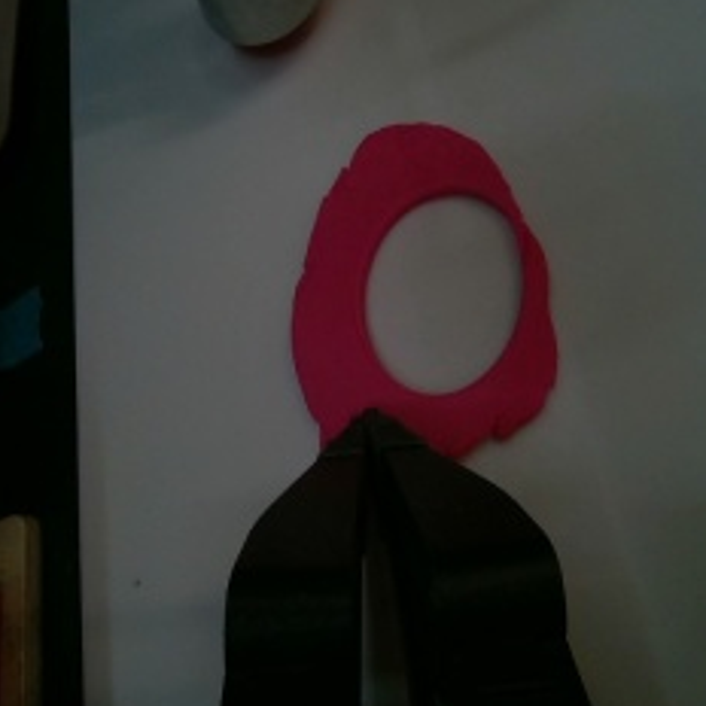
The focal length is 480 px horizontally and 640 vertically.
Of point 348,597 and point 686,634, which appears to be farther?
point 686,634

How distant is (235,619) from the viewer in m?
0.070

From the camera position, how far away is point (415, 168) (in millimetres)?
164

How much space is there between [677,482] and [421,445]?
7.3 centimetres

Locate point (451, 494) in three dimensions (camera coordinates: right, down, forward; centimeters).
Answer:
(1.9, 2.0, 9.0)

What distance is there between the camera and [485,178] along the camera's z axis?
0.516 ft

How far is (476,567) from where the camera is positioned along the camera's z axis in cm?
7.2

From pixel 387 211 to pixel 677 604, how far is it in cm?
11.9

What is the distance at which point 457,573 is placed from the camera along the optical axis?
0.072m

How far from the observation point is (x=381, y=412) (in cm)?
14.3

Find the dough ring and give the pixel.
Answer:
(339, 330)

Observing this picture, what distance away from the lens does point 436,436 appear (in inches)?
5.53

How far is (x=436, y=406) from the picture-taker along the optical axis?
0.143 metres

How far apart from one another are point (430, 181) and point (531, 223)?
0.113ft

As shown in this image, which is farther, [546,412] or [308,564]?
[546,412]

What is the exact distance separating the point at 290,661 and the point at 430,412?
83mm

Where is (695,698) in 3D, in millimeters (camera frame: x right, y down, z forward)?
(85, 64, 114)

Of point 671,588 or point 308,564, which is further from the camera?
point 671,588
